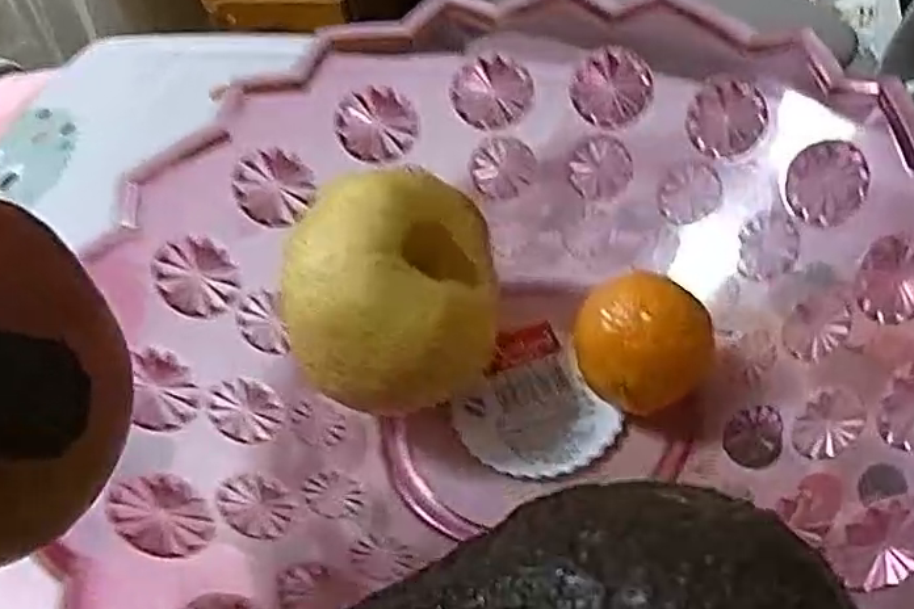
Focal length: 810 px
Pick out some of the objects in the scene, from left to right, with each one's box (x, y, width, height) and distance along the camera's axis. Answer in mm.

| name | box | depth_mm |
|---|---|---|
| yellow pear | [280, 169, 219, 246] | 205 |
| orange tangerine | [573, 270, 143, 146] | 218 |

